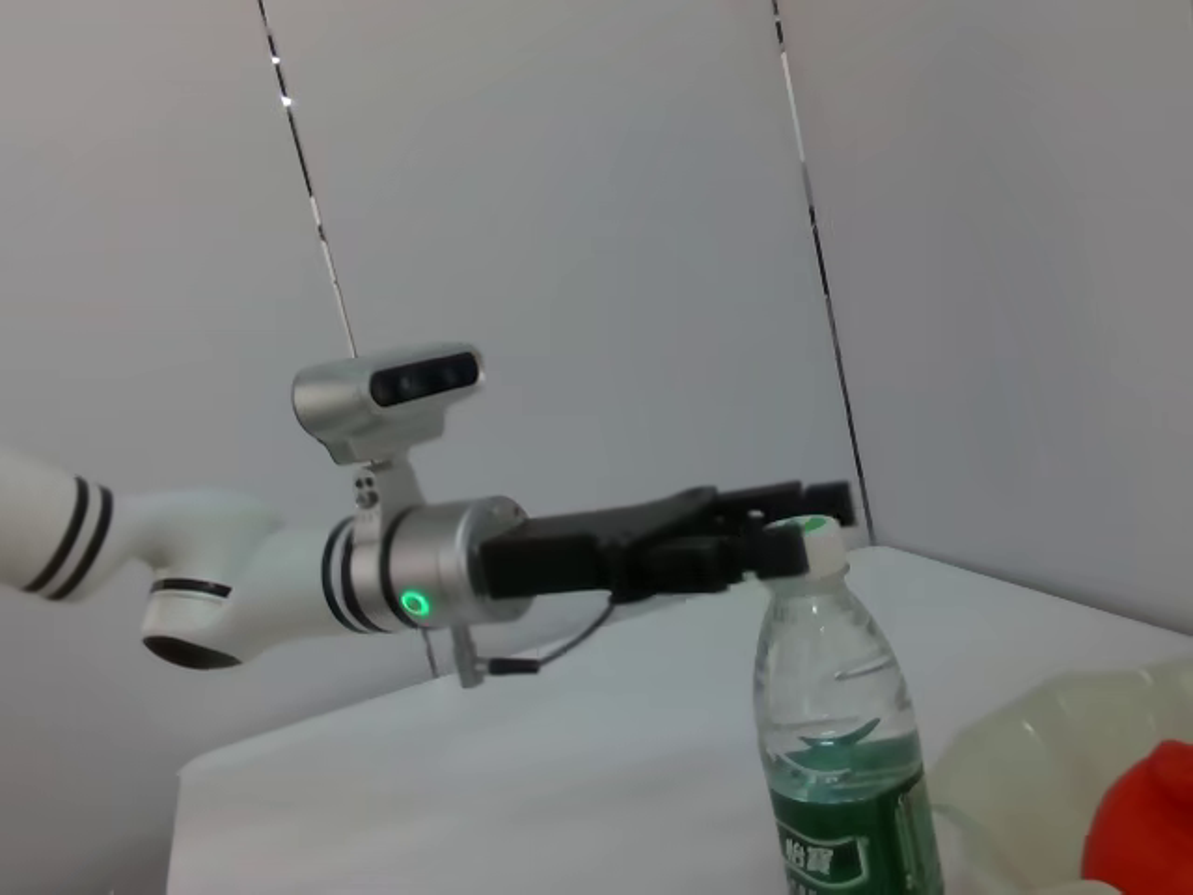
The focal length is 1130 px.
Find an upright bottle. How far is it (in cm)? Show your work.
Pixel: (839, 729)
Endpoints: (758, 724), (911, 699)
Apparent span = √((911 − 758)² + (724 − 699)²) = 155 px
Actual span ≈ 5.7 cm
Distance = focal length × actual span ÷ apparent span = 1130 × 5.7 ÷ 155 = 41.6 cm
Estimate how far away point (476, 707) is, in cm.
83.3
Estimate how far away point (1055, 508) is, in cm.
79.9
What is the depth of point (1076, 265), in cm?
71.5
